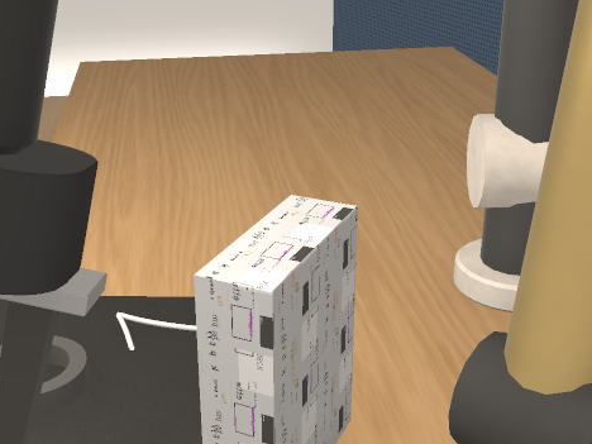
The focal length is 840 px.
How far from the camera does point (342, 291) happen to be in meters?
0.70

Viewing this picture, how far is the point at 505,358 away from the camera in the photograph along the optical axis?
64.5 centimetres

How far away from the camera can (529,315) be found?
617 mm

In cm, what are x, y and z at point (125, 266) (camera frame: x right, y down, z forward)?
(-22.1, 5.8, 108.3)

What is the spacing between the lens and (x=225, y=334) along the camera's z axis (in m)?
0.60

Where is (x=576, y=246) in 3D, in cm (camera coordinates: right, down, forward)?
(19.2, 1.6, 58.7)

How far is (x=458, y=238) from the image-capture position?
116.5 cm

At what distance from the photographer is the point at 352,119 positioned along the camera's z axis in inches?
65.98

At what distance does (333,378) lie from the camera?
72.1 centimetres

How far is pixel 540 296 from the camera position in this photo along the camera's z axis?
60.7 centimetres

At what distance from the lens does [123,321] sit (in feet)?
3.09

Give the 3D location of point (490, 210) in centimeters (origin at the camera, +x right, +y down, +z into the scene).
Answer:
(22.5, -1.3, 98.7)
